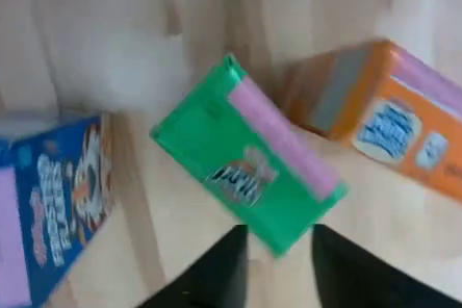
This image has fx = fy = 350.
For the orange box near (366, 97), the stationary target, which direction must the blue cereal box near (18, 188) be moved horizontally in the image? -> Right
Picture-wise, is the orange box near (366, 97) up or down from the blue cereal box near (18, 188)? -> Up
